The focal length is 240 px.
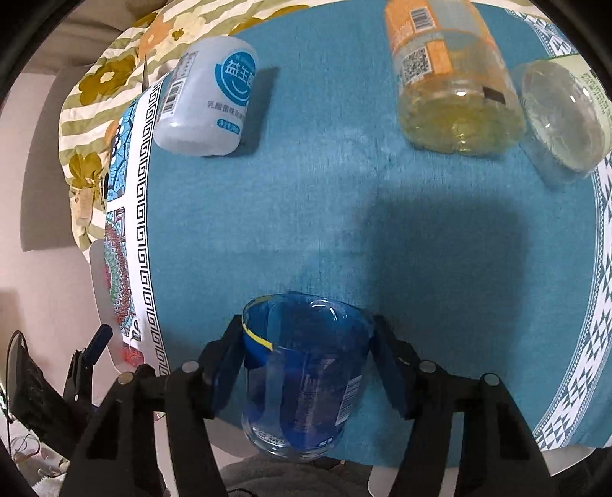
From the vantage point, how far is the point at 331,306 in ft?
0.417

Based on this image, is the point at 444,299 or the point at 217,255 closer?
the point at 444,299

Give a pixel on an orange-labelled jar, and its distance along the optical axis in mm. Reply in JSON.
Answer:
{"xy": [450, 83], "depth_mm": 51}

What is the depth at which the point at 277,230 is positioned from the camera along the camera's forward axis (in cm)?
14.6

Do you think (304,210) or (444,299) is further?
(304,210)

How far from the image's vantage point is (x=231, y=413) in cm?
19.2

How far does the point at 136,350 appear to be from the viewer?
0.259 m

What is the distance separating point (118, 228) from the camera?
239mm

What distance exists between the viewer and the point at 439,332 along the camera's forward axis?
115mm

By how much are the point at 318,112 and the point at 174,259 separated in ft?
0.559

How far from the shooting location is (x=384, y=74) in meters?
0.105

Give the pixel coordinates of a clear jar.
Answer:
(562, 118)

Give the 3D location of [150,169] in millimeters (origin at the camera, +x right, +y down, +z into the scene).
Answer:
(-167, -97, 196)

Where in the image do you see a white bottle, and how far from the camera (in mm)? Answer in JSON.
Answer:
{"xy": [205, 103], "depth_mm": 100}

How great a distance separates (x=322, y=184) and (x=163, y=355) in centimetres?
26.1

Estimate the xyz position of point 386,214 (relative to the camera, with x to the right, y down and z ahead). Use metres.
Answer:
(0.043, -0.025, 0.120)

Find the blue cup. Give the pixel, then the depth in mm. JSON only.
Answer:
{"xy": [302, 382], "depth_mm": 86}

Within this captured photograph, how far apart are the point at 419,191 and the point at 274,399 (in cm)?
12.4

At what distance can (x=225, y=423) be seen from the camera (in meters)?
0.195

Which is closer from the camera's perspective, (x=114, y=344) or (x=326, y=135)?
(x=326, y=135)

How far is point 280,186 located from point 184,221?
3.84 inches
